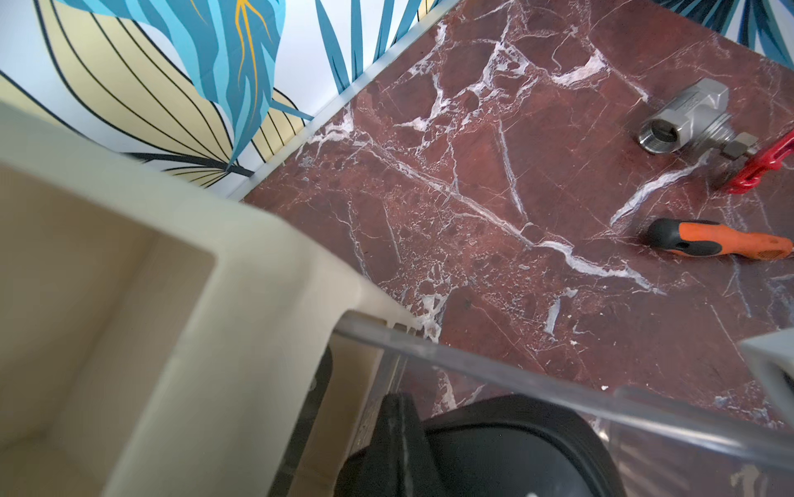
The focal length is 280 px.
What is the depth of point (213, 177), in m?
0.353
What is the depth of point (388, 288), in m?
0.297
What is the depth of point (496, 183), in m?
0.310
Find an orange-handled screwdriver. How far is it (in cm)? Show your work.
Location: (721, 241)
Endpoints: (715, 255), (718, 224)
Size in the image = √((718 - 715)² + (255 - 224)²) = 31 px
Physical size ≈ 2.5 cm
Depth = focal length · physical size / size in the image = 280 · 2.5 / 31 = 22.6 cm
